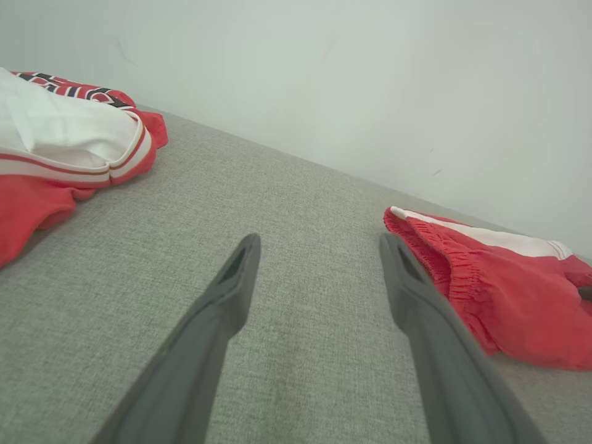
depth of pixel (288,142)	55.8 centimeters
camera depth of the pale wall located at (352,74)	49.2 centimeters
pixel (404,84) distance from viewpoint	49.2 centimeters
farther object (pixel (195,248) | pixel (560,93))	Pixel (560,93)
